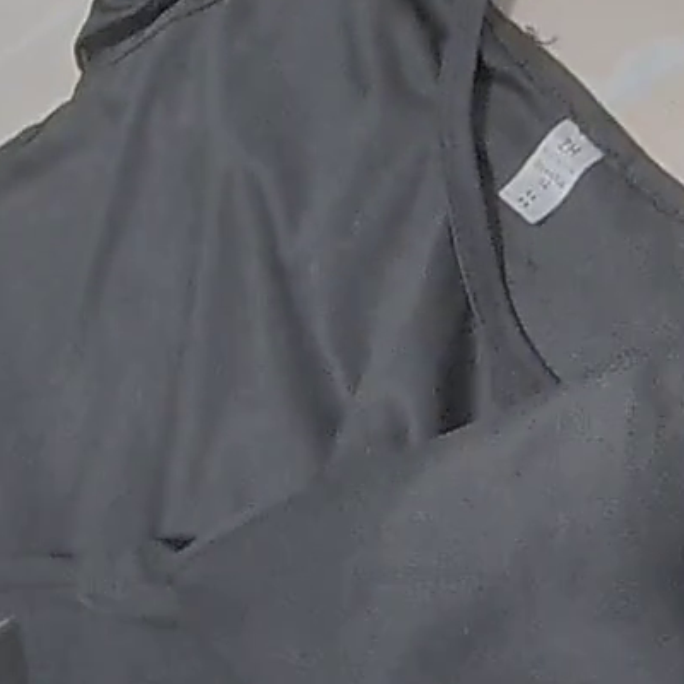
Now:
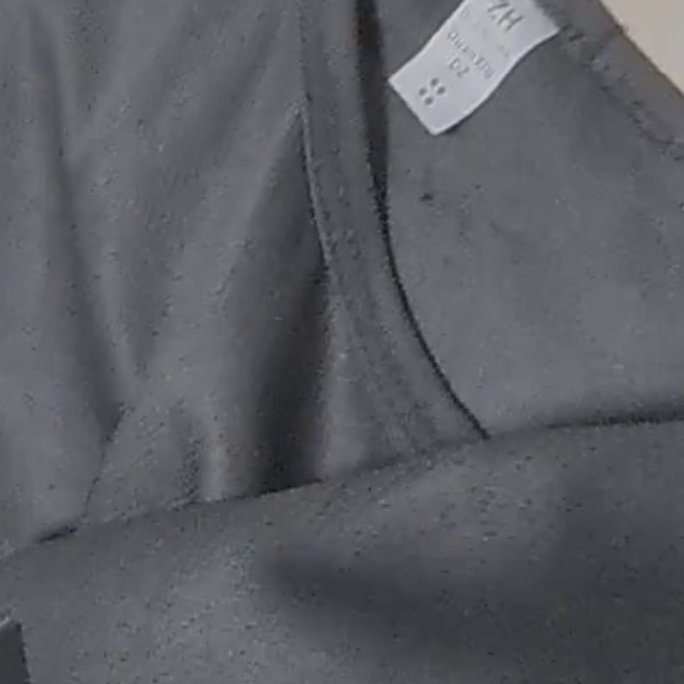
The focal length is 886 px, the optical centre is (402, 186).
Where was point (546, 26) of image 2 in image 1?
[595, 152]
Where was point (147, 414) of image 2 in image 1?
[362, 412]
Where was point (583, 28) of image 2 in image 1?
[618, 151]
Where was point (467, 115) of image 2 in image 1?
[551, 210]
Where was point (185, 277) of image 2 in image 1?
[378, 324]
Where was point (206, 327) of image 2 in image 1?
[397, 350]
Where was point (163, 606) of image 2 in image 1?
[388, 511]
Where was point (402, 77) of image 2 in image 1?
[507, 191]
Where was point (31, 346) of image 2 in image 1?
[262, 386]
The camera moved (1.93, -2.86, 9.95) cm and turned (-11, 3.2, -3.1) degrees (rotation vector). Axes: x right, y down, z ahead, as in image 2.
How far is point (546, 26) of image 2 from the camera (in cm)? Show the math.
Match in image 1: (595, 152)
Lens distortion: small
With the camera's turn undone = (595, 152) rotated by (11, -3.2, 3.1) degrees = (554, -11)
Disparity in y = -11 - 26 = -37 px
Pixels from centre = -11 - 186 = -197 px
Depth = (focal length · move down - pixels from centre · move ahead) / disparity = (886 · (-2.86) - (-197) · 9.95) / (-37) = (-2533.96 - (-1960.15)) / (-37) = -573.81 / (-37) = 15.5 cm
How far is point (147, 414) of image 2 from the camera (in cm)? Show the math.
Match in image 1: (362, 412)
Lens distortion: too large to triangulate
Depth by eye ≈ 15.8 cm
